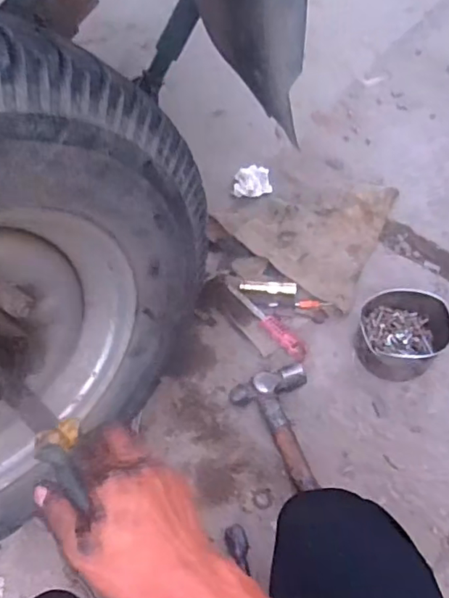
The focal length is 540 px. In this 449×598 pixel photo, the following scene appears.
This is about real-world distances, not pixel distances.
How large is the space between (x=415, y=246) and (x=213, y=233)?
377mm

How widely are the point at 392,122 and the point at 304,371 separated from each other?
63.4cm

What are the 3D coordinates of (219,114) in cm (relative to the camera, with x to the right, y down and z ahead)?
(-1.1, -39.8, 116.6)

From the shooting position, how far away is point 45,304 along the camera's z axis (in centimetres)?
51.7

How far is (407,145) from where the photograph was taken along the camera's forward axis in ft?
3.74

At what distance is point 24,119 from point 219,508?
61.8 cm

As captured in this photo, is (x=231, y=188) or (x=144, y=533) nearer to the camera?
(x=144, y=533)

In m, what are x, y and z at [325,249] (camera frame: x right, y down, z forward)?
(0.176, -0.086, 0.949)

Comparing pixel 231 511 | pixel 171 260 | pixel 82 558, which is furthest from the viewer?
pixel 231 511

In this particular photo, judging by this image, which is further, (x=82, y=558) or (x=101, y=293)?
(x=101, y=293)

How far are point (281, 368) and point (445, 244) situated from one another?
16.00 inches

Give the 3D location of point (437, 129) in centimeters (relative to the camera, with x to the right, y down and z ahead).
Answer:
(44.8, -35.8, 115.2)

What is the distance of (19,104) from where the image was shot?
0.33 meters

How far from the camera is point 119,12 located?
121.7 cm

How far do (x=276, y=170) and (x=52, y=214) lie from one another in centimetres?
77.2

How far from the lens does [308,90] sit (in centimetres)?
120.7

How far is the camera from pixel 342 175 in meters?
1.08

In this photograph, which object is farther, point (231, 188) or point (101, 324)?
point (231, 188)

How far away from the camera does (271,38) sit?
528mm

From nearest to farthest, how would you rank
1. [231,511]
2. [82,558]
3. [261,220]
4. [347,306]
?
[82,558] < [231,511] < [347,306] < [261,220]

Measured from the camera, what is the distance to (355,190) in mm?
1032

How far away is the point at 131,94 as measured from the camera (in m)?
0.41

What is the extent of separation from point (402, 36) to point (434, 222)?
1.822 ft
